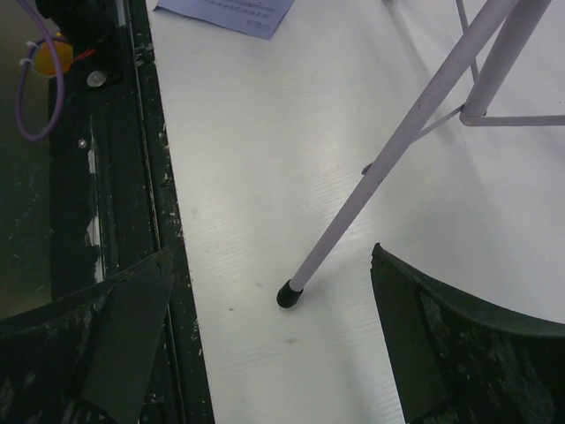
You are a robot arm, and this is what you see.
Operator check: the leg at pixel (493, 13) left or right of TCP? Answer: right
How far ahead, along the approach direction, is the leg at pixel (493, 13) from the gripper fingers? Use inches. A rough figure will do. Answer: 4
